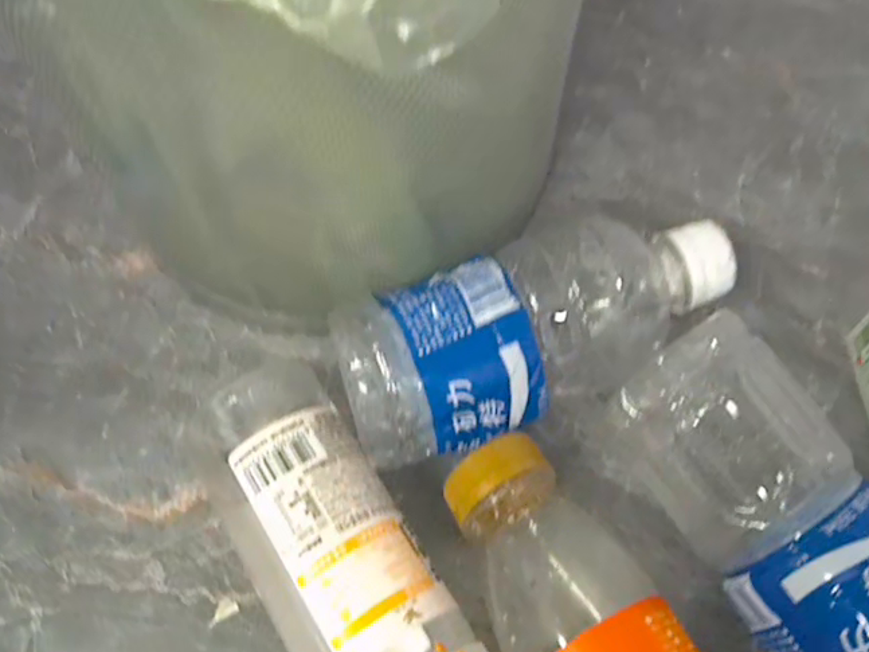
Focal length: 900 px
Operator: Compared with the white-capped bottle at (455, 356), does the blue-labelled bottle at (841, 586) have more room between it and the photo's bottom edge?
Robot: no
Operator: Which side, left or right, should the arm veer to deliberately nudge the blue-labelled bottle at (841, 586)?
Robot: right
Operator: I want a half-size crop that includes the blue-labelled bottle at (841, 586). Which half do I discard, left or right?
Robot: left
